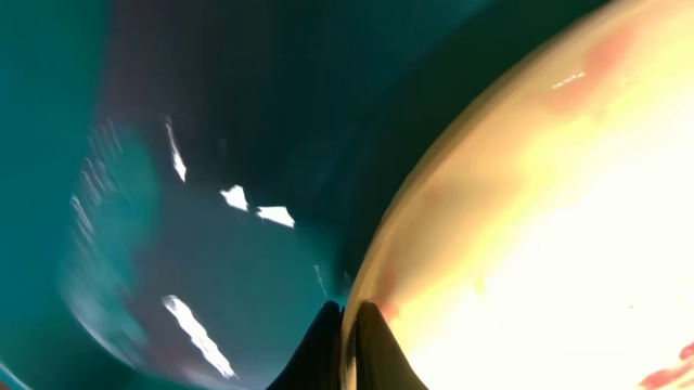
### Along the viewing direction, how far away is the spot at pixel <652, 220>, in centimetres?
I'd say 9.1 centimetres.

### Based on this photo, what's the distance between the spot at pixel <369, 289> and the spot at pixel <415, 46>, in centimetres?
Estimated: 6.1 centimetres.

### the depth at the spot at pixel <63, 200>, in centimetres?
I'd say 8.5 centimetres.

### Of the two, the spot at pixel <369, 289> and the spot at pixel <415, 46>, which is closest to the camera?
Pretty sure it's the spot at pixel <415, 46>.

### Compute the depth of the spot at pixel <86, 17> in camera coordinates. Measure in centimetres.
Somewhere near 6.5 centimetres.

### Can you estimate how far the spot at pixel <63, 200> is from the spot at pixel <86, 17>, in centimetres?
It's about 4.4 centimetres.

